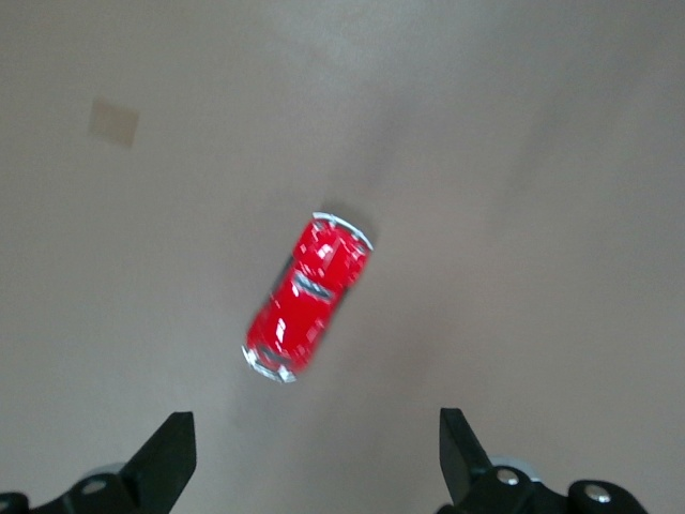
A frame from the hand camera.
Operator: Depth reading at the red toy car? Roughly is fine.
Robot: about 26 centimetres
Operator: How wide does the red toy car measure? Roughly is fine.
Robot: about 4 centimetres
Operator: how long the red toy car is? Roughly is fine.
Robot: about 12 centimetres
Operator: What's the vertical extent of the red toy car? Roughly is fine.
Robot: about 2 centimetres
